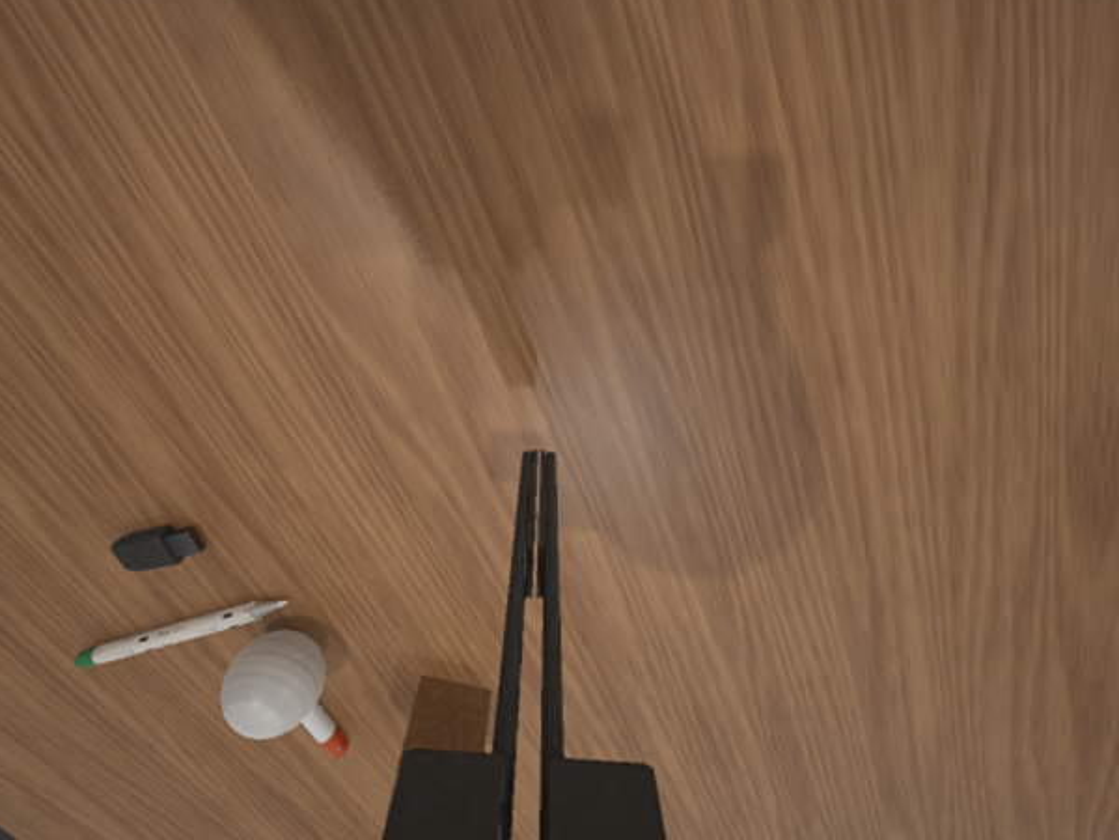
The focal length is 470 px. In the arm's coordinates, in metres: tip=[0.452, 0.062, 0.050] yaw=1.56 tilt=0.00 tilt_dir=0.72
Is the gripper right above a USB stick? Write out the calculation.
USB stick: at (157, 547)
Going straight down, the gripper lands at: (540, 415)
Gap right in the picture ≈ -0.165 m
Gap up in the picture ≈ -0.066 m
Picture right, in the arm's axes = (cos(yaw), sin(yaw)) = (cos(1.56), sin(1.56)) = (0.011, 1.000)
Picture up, in the arm's axes = (-sin(yaw), cos(yaw)) = (-1.000, 0.011)
Move = gap right × picture right + gap up × picture up = -0.165 × (0.011, 1.000) + (-0.066) × (-1.000, 0.011) = (0.064, -0.166) m
Goal = tip + move = (0.452, 0.062) + (0.064, -0.166) = (0.516, -0.104) m
Distance to move = √(0.064² + (-0.166)²) = 0.178 m
Lined up (within 0.02 m)? 0.178 ≥ 0.02, so no
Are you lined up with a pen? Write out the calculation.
Pen: at (176, 633)
Going straight down, the gripper lands at: (540, 415)
Gap right in the picture ≈ -0.174 m
Gap up in the picture ≈ -0.120 m
Picture right, in the arm's axes = (cos(yaw), sin(yaw)) = (cos(1.56), sin(1.56)) = (0.011, 1.000)
Picture up, in the arm's axes = (-sin(yaw), cos(yaw)) = (-1.000, 0.011)
Move = gap right × picture right + gap up × picture up = -0.174 × (0.011, 1.000) + (-0.120) × (-1.000, 0.011) = (0.118, -0.175) m
Goal = tip + move = (0.452, 0.062) + (0.118, -0.175) = (0.570, -0.113) m
Distance to move = √(0.118² + (-0.175)²) = 0.211 m
Lined up (within 0.02 m)? 0.211 ≥ 0.02, so no
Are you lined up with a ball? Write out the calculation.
Ball: at (273, 684)
Going straight down, the gripper lands at: (540, 415)
Gap right in the picture ≈ -0.111 m
Gap up in the picture ≈ -0.115 m
Picture right, in the arm's axes = (cos(yaw), sin(yaw)) = (cos(1.56), sin(1.56)) = (0.011, 1.000)
Picture up, in the arm's axes = (-sin(yaw), cos(yaw)) = (-1.000, 0.011)
Move = gap right × picture right + gap up × picture up = -0.111 × (0.011, 1.000) + (-0.115) × (-1.000, 0.011) = (0.114, -0.112) m
Goal = tip + move = (0.452, 0.062) + (0.114, -0.112) = (0.566, -0.050) m
Distance to move = √(0.114² + (-0.112)²) = 0.160 m
Lined up (within 0.02 m)? 0.160 ≥ 0.02, so no
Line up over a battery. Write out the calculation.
Battery: at (327, 732)
Going straight down, the gripper lands at: (540, 415)
Gap right in the picture ≈ -0.110 m
Gap up in the picture ≈ -0.190 m
Picture right, in the arm's axes = (cos(yaw), sin(yaw)) = (cos(1.56), sin(1.56)) = (0.011, 1.000)
Picture up, in the arm's axes = (-sin(yaw), cos(yaw)) = (-1.000, 0.011)
Move = gap right × picture right + gap up × picture up = -0.110 × (0.011, 1.000) + (-0.190) × (-1.000, 0.011) = (0.189, -0.112) m
Goal = tip + move = (0.452, 0.062) + (0.189, -0.112) = (0.641, -0.050) m
Distance to move = √(0.189² + (-0.112)²) = 0.220 m
Lined up already (within 0.02 m)? 0.220 ≥ 0.02, so no
